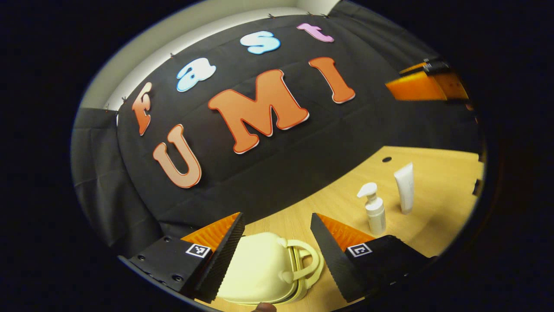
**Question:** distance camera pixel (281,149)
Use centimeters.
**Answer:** 66.1

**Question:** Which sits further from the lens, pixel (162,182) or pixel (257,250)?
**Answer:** pixel (162,182)

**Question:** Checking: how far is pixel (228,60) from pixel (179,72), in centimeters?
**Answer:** 30.2

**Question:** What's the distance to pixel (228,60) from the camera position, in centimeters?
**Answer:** 53.1

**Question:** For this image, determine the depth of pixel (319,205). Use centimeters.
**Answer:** 59.9

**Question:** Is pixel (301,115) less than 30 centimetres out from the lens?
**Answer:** no

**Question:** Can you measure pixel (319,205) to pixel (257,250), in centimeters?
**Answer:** 39.5

